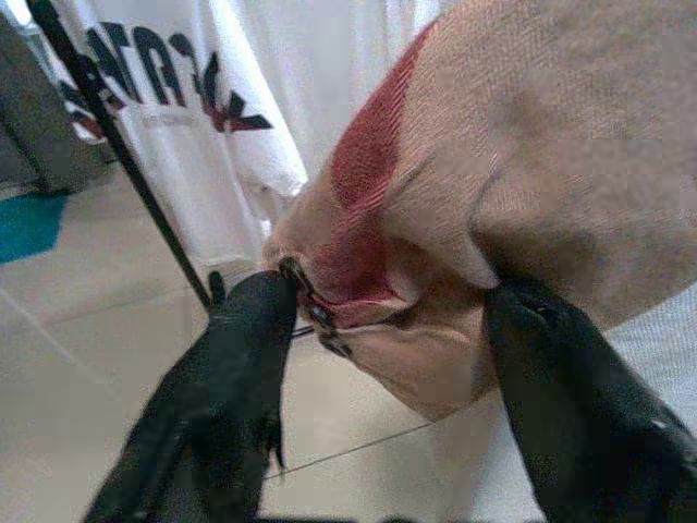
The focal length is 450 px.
checking depth order, the point at 604,129 or the point at 192,80 nearer the camera?
point at 604,129

Between the point at 632,39 and the point at 604,129, how far is it in inches?
0.5

What depth would a depth sensor at the camera report for the point at 630,110 in inches?
2.8

Give the 3D distance separating the point at 501,132 and the point at 192,80. Report lengths in inches.
22.5

Tell me the distance from the camera to the point at 643,207. Report lengths in inches.
3.0

Estimate the real-world distance between the point at 643,207 and the point at 515,81. Report lengths in inches.
1.3

